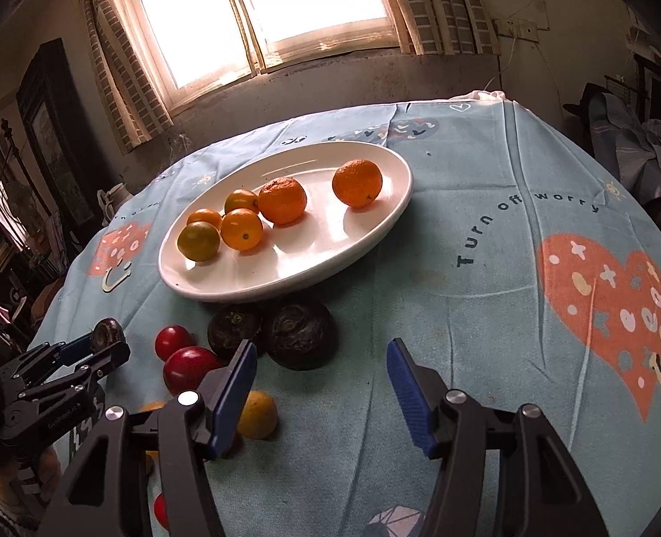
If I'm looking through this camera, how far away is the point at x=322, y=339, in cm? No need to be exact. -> 14 cm
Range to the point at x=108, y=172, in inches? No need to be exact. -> 45 in
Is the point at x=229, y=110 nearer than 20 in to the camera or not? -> no
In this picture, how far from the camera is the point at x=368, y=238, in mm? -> 163 mm
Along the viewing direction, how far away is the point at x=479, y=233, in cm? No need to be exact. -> 18 cm
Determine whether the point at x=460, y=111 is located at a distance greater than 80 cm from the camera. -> no
